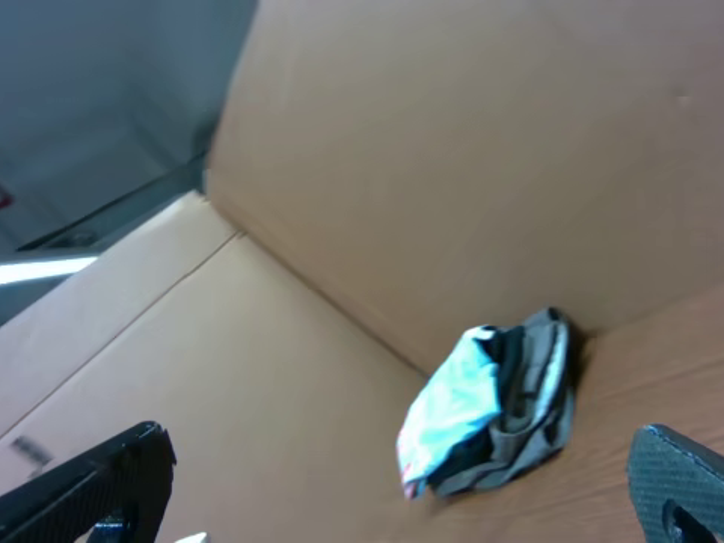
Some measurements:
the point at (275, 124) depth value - 36.3 inches
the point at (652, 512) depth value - 3.3 inches
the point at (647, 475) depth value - 3.3 inches
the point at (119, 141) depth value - 122.7 inches
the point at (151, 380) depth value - 41.5 inches
